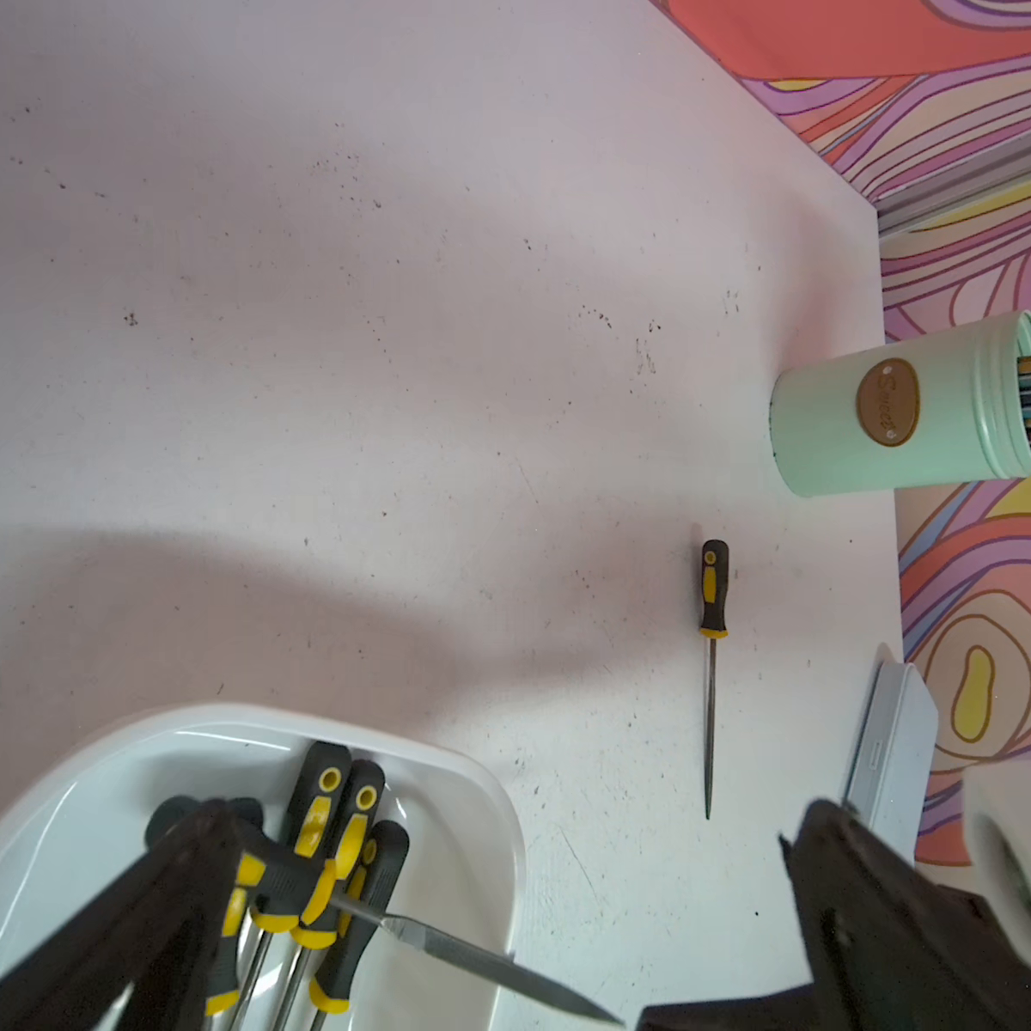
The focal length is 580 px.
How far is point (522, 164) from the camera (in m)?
0.324
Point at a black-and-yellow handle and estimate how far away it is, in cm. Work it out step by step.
Pixel: (713, 552)
Edges: (713, 638), (715, 539)
Span in pixels = √((715 − 713)² + (638 − 539)²) = 99 px
True span ≈ 6.2 cm
Depth = focal length × true span / span in pixels = 580 × 6.2 / 99 = 36.3 cm
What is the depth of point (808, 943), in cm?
8.9
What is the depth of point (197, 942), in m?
0.084
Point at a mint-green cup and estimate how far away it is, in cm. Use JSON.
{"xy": [902, 413], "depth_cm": 39.5}
